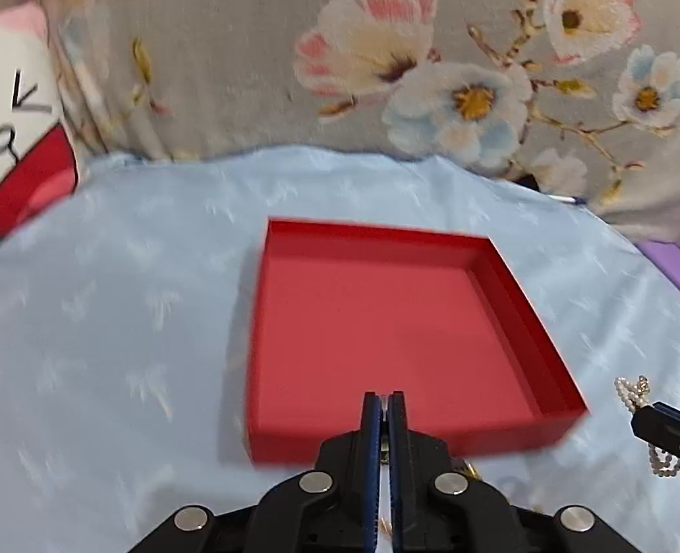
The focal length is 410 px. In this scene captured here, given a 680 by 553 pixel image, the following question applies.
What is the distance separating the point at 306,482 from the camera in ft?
0.252

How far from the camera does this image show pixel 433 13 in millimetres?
437

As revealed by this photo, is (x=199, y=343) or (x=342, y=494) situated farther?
(x=199, y=343)

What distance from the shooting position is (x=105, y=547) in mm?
175

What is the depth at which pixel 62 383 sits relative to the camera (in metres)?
0.261

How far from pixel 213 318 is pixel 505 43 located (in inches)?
19.70

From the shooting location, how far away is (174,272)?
1.265 feet

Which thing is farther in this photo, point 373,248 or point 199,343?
point 373,248

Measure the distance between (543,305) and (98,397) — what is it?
461 millimetres

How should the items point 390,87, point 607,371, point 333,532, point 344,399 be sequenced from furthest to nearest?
1. point 390,87
2. point 607,371
3. point 344,399
4. point 333,532

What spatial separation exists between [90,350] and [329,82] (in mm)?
443

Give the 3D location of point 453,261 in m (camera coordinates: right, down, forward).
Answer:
(0.129, -0.018, 0.449)

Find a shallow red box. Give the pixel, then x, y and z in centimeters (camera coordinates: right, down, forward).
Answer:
(384,331), at (4.0, 5.0, 36.3)

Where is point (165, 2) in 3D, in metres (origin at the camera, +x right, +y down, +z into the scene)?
(-0.237, -0.355, 0.405)

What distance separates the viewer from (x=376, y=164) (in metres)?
0.595

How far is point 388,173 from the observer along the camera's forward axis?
579 millimetres

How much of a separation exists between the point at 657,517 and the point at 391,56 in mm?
602

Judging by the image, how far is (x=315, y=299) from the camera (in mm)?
386
